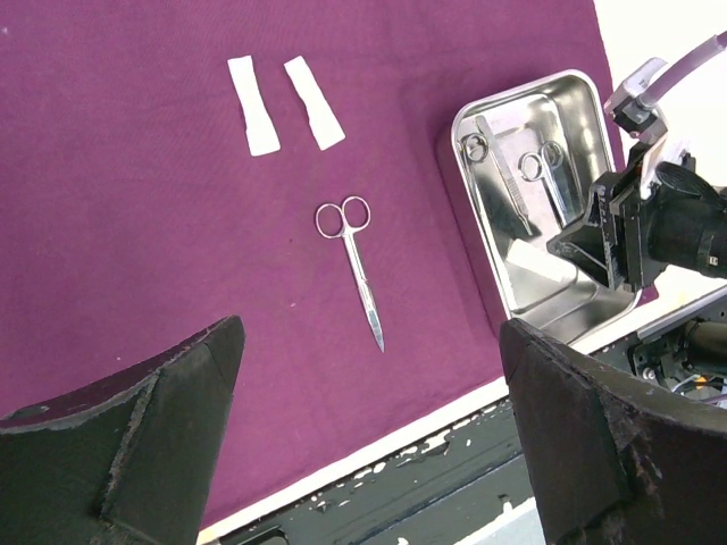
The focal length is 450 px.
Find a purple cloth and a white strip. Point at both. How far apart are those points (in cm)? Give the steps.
Purple cloth: at (148, 229), depth: about 32.8 cm
White strip: at (261, 133), depth: about 34.8 cm
Gap in the image plane: about 11.2 cm
Depth gap = 34.8 - 32.8 = 2.0 cm
Straight-line distance = sqrt(gap in the image plane^2 + depth gap^2) = sqrt(11.2^2 + 2.0^2) = 11.4 cm
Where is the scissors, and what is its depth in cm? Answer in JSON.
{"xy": [349, 229], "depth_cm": 37.9}
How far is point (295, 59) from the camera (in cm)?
35.1
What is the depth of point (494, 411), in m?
0.448
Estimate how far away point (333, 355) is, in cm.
38.5
